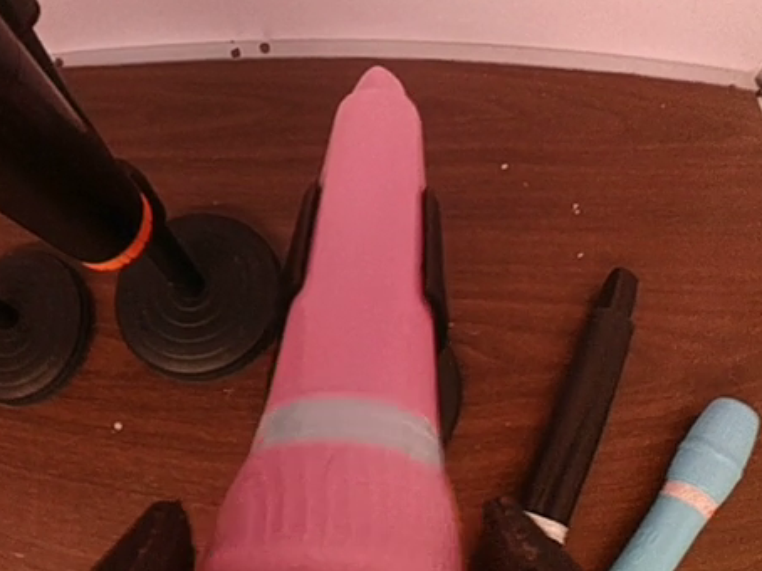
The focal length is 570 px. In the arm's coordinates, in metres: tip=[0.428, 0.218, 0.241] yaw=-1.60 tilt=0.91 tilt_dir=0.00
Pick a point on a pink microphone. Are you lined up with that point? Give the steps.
Pink microphone: at (360, 331)
Going straight down, the gripper lands at: (334, 529)
Offset right in the picture ≈ 0.005 m
Offset up in the picture ≈ 0.038 m
Picture right, in the arm's axes = (cos(yaw), sin(yaw)) = (cos(-1.60), sin(-1.60)) = (-0.029, -1.000)
Picture up, in the arm's axes = (-sin(yaw), cos(yaw)) = (1.000, -0.029)
Move = offset right × picture right + offset up × picture up = 0.005 × (-0.029, -1.000) + 0.038 × (1.000, -0.029) = (0.038, -0.006) m
New position = tip + move = (0.428, 0.218) + (0.038, -0.006) = (0.466, 0.212) m
Length of the move = √(0.038² + (-0.006)²) = 0.038 m
Lined up (within 0.02 m)? 0.038 ≥ 0.02, so no
